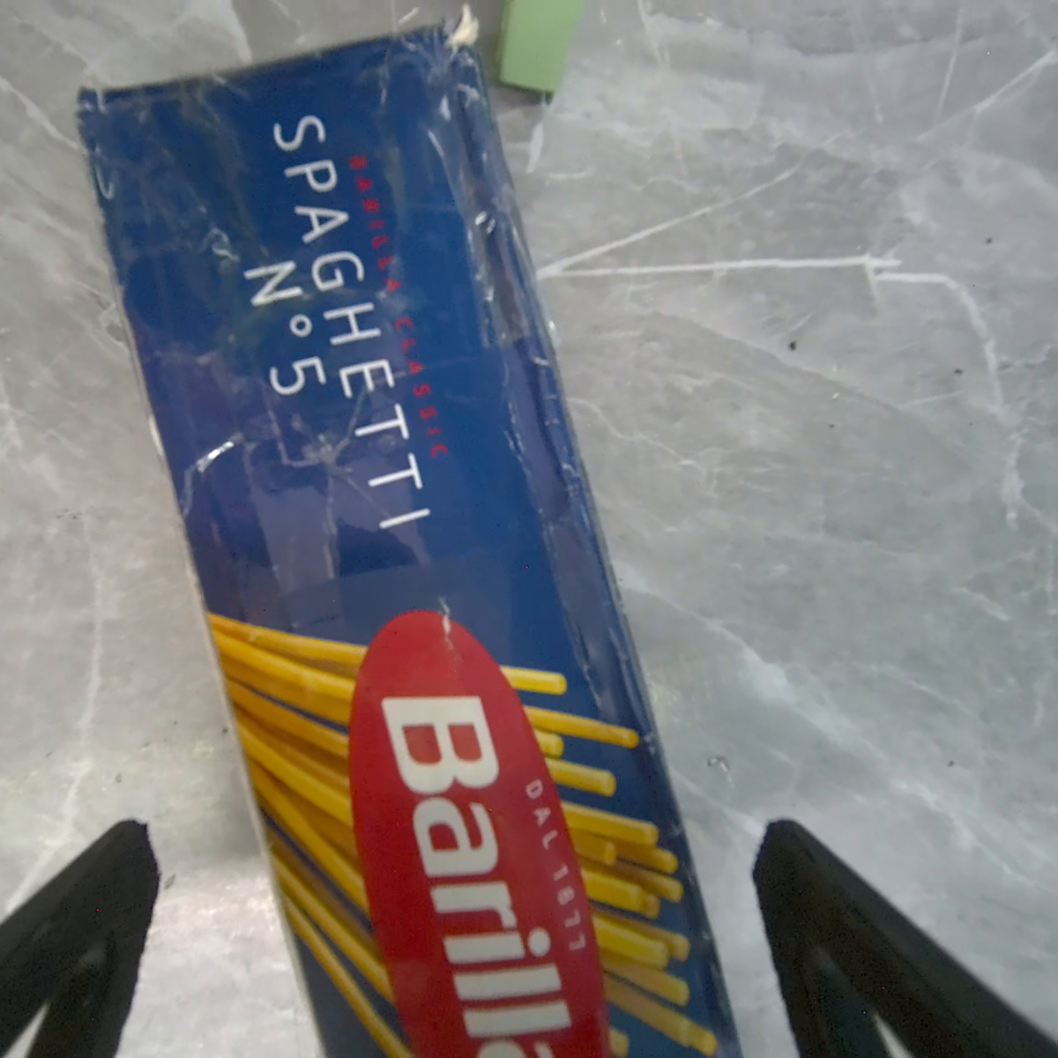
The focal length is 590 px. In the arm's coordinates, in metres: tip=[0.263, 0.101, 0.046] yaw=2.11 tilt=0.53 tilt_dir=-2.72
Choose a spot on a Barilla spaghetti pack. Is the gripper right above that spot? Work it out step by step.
Barilla spaghetti pack: at (480, 853)
Going straight down, the gripper lands at: (455, 850)
Gap right in the picture ≈ 0.004 m
Gap up in the picture ≈ 0.000 m
Picture right, in the arm's axes = (cos(yaw), sin(yaw)) = (cos(2.11), sin(2.11)) = (-0.513, 0.858)
Picture up, in the arm's axes = (-sin(yaw), cos(yaw)) = (-0.858, -0.513)
Move = gap right × picture right + gap up × picture up = 0.004 × (-0.513, 0.858) + 0.000 × (-0.858, -0.513) = (-0.002, 0.003) m
Target = tip + move = (0.263, 0.101) + (-0.002, 0.003) = (0.261, 0.104) m
Length of the move = √((-0.002)² + 0.003²) = 0.004 m
Lined up (within 0.02 m)? 0.004 < 0.02, so yes
